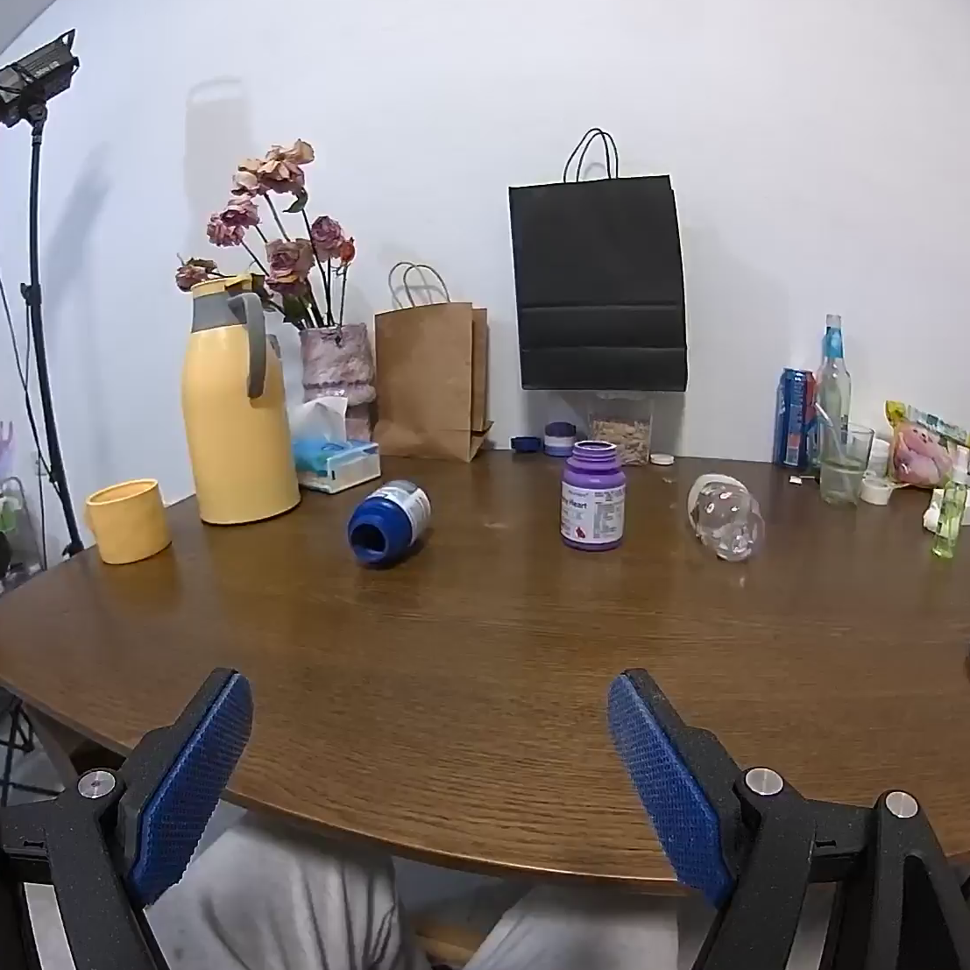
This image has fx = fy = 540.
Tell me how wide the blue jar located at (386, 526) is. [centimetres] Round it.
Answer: 6
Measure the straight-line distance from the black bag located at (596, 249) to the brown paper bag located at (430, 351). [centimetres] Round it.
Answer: 32
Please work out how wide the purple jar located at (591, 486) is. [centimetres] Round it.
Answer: 6
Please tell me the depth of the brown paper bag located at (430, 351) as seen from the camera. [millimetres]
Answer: 863
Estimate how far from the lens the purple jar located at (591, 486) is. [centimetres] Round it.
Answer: 49
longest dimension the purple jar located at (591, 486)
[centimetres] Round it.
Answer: 10
